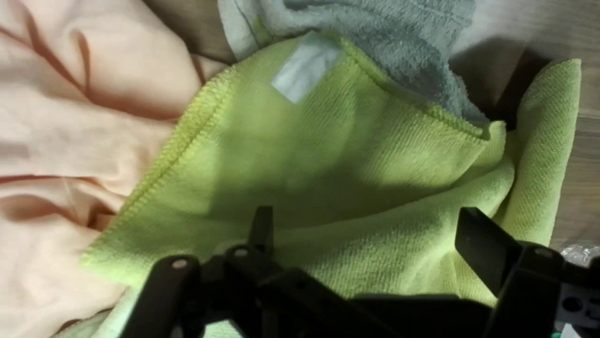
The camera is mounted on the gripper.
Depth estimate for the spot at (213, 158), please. 0.167 m
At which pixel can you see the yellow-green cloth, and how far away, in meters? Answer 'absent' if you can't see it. (318, 160), 0.178 m
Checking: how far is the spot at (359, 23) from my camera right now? 0.179 m
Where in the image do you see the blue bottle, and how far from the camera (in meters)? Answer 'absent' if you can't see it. absent
